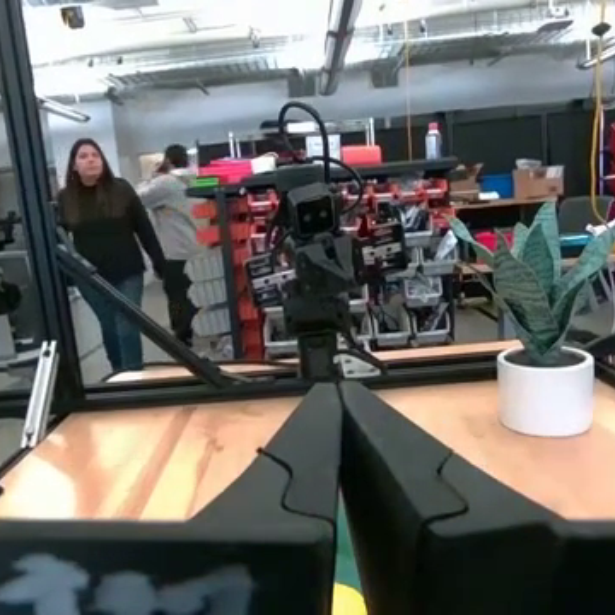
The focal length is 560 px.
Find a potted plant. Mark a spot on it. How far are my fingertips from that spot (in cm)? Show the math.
Where the fingertips would meet: at (333, 403), depth ≈ 10.9 cm
Potted plant: at (545, 368), depth ≈ 58.8 cm
Forward = object depth - fingertip depth = 58.8 - 10.9 = 47.9 cm
Right of the fingertips ≈ 27.2 cm
Down from the fingertips ≈ 4.4 cm
Straight-line distance = sqrt(forward^2 + right^2 + down^2) = sqrt(47.9^2 + 27.2^2 + 4.4^2) = 55.3 cm
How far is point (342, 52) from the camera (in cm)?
444.9
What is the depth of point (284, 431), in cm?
8.3
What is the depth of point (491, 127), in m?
4.129
